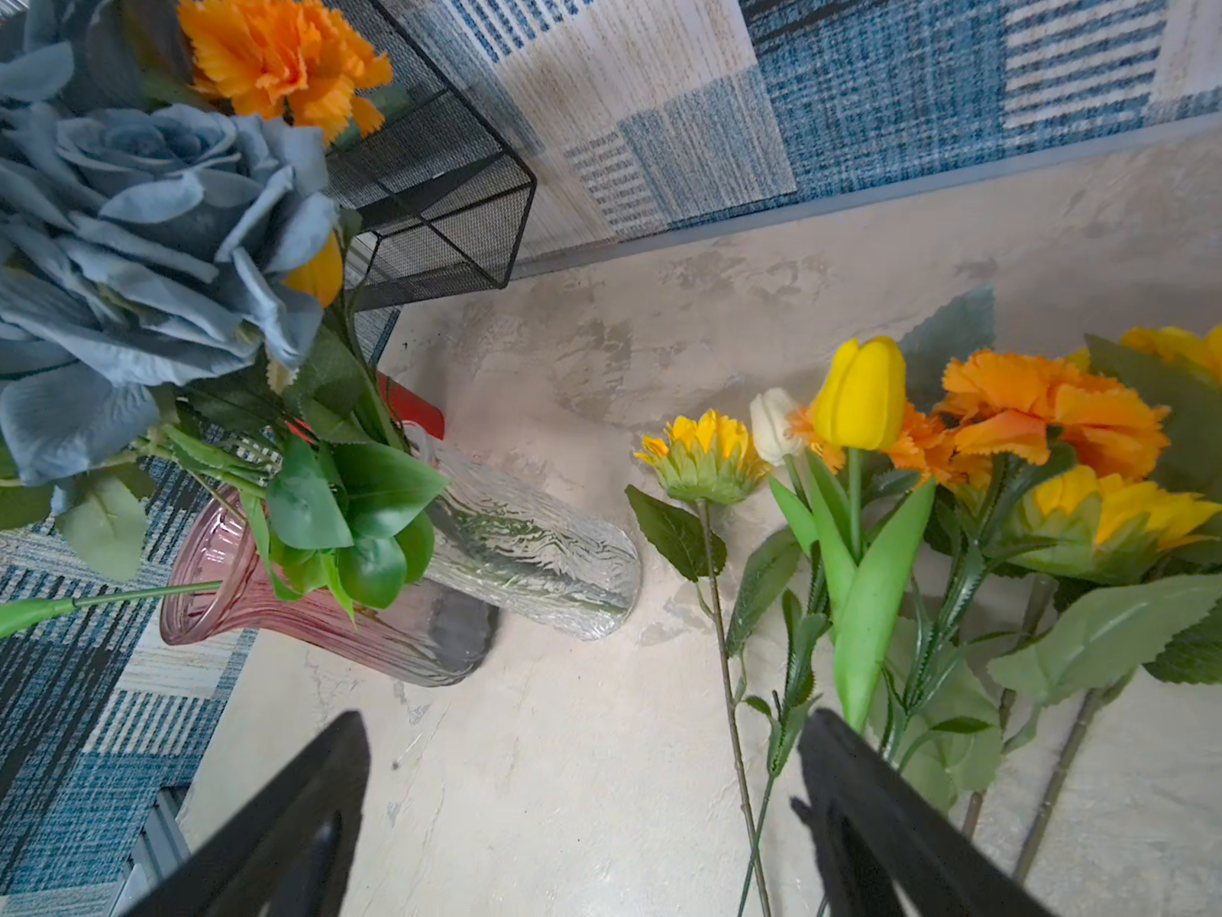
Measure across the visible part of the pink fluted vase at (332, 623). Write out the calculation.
Real span ≈ 22.1 cm
Edge pixels: (174, 567), (469, 672)
Span in pixels = √((469 − 174)² + (672 − 567)²) = 313 px
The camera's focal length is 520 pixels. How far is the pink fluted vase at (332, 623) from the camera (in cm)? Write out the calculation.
Distance from the camera = focal length × real span ÷ span in pixels = 520 × 22.1 ÷ 313 = 36.7 cm
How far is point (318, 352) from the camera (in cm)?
20.9
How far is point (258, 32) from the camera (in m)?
0.18
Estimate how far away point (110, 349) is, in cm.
14.7
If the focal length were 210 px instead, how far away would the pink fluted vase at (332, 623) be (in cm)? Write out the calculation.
Distance from the camera = focal length × real span ÷ span in pixels = 210 × 22.1 ÷ 313 = 14.8 cm
